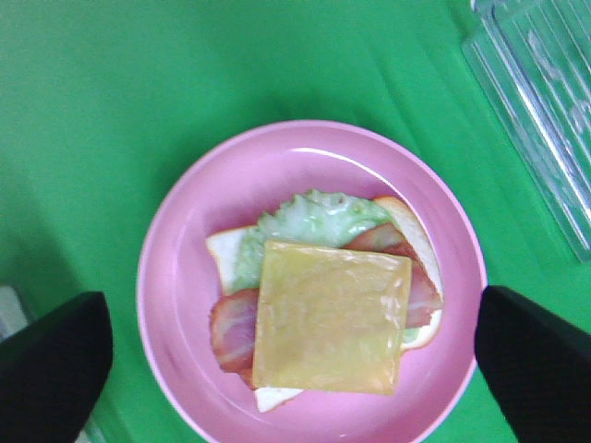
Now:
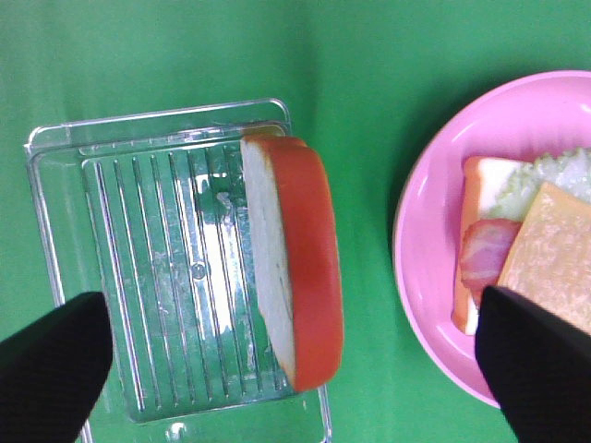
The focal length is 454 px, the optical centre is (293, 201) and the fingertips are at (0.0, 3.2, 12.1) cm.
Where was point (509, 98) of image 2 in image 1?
[225, 164]
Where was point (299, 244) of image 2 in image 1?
out of view
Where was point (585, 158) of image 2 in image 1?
[305, 201]
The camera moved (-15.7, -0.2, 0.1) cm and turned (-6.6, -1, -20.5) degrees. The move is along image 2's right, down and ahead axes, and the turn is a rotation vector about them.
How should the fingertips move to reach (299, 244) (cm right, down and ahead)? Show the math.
In image 1: out of view, so can't triangulate
Depth ≈ 15.4 cm
Right of the camera = (x - centre x) · depth / focal length = (299 - 293) · 15.4 / 454 = 0.2 cm
Down from the camera = (y - centre y) · depth / focal length = (244 - 201) · 15.4 / 454 = 1.5 cm
Offset = (right, down, depth) - fingertips = (0.2, 1.5, 15.4) - (0.0, 3.2, 12.1) = (0.2, -1.7, 3.3) cm
Between the fingers? no
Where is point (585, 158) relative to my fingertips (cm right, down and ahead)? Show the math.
In image 1: (305, 201)
Lens distortion: small
Without the rotation = (305, 201) rotated by (6.6, 1, 20.5) degrees = (321, 155)
Disparity in x = 321 - 585 = -264 px
Pixels from centre = 321 - 293 = 28 px
Depth = (focal length · move right - pixels from centre · move ahead) / disparity = (454 · (-15.7) - 28 · 0.1) / (-264) = (-7127.8 - 2.8) / (-264) = -7130.6 / (-264) = 27.0 cm
Right of the camera ≈ 17.1 cm
Down from the camera ≈ -2.5 cm
Offset = (right, down, depth) - fingertips = (17.1, -2.5, 27.0) - (0.0, 3.2, 12.1) = (17.1, -5.7, 14.9) cm
Between the fingers? no
